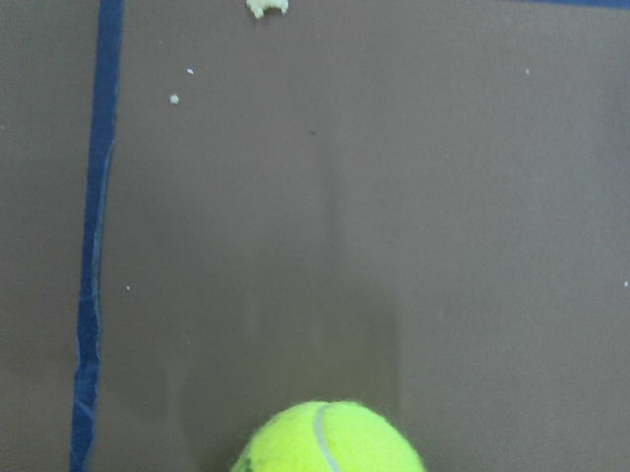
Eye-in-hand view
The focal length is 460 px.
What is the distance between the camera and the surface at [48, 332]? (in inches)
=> 7.3 in
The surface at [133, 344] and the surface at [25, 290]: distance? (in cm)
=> 4.9 cm
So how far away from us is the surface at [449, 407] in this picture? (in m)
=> 0.186 m
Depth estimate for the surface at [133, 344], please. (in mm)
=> 185 mm
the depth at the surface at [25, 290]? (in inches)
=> 7.3 in
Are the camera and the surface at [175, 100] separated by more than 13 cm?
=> yes
